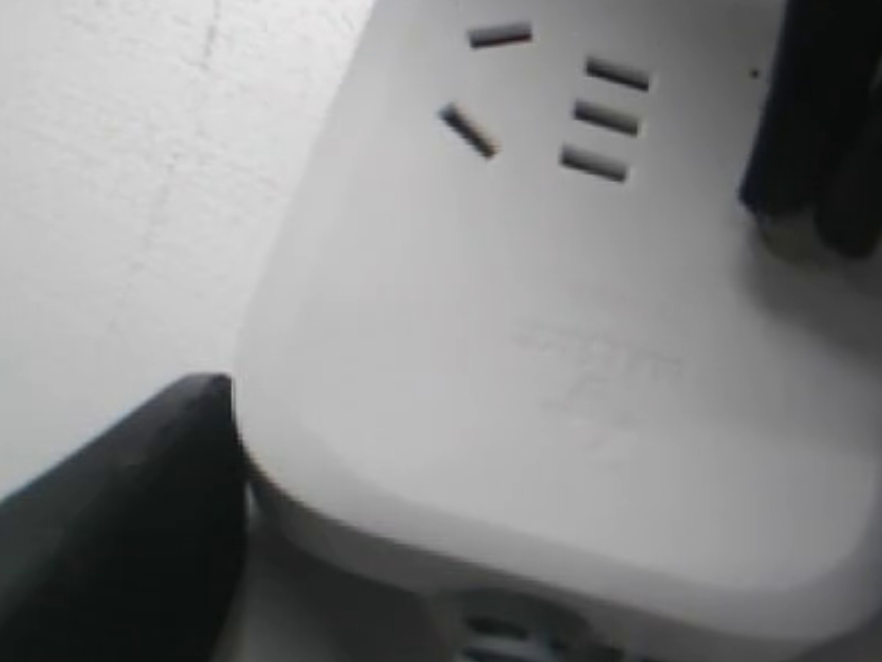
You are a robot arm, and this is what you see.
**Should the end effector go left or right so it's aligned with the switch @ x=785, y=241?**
right

